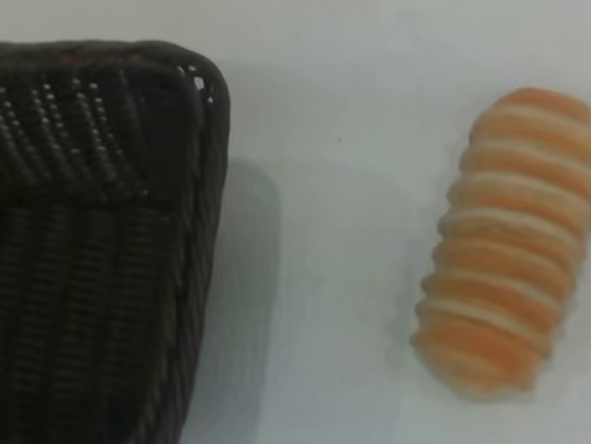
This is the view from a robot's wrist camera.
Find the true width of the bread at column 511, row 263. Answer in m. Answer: 0.062 meters.
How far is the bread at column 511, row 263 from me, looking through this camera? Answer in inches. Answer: 16.1 inches.
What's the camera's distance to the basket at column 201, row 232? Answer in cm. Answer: 38.1 centimeters.
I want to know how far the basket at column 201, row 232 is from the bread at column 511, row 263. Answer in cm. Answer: 12.9 centimeters.
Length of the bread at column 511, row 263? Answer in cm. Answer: 14.4 centimeters.
